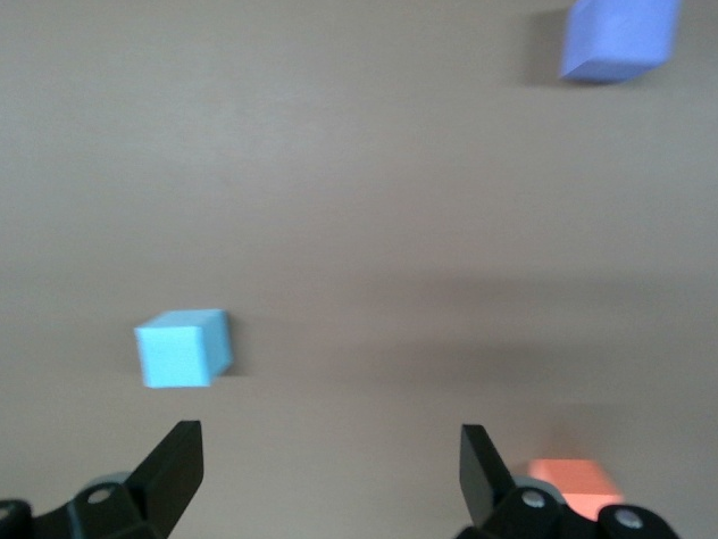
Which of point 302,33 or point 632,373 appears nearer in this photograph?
point 302,33

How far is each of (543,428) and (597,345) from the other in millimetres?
105

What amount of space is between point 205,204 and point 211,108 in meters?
0.092

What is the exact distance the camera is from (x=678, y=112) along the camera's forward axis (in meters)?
0.401

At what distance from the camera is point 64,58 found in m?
0.424

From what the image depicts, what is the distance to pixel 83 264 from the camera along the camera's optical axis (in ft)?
1.513

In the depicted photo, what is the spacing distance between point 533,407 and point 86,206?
0.509 m

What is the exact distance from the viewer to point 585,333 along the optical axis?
1.457 feet

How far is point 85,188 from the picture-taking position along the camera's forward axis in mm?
446

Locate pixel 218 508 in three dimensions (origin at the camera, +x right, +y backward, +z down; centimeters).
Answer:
(-16.3, -50.7, 27.8)

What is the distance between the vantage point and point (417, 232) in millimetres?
435

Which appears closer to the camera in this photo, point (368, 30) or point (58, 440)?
point (368, 30)

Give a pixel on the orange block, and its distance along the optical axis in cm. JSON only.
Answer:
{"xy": [575, 484], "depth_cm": 43.0}

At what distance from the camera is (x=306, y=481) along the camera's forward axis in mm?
494

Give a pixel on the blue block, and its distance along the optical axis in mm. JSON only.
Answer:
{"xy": [184, 348], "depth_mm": 402}

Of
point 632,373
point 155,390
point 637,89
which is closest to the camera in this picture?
point 637,89

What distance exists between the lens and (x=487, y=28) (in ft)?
1.304

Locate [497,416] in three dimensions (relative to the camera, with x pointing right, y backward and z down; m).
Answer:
(0.148, -0.466, 0.158)

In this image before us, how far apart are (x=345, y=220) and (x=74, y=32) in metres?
0.313
